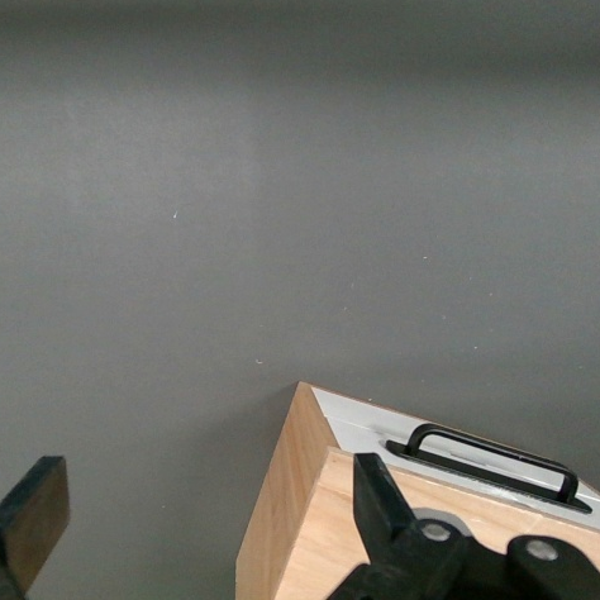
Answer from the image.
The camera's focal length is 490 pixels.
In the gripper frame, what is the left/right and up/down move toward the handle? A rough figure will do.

315 millimeters right / 144 millimeters down

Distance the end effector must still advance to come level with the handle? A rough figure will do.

283 millimeters

